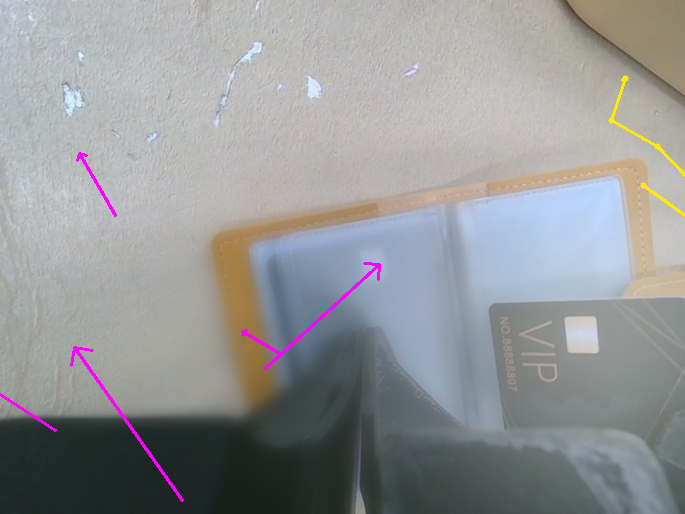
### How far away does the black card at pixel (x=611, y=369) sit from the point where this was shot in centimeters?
12.1 cm

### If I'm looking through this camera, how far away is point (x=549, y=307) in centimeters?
12.7 cm

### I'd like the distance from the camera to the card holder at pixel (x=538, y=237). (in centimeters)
15.8 cm

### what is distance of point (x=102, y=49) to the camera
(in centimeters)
14.1 cm

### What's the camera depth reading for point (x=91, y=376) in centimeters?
14.9 cm

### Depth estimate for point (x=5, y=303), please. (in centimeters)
14.2 cm

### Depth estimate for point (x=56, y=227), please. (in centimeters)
14.3 cm

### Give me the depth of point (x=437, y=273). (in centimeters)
16.2 cm

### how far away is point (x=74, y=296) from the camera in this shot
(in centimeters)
14.6 cm

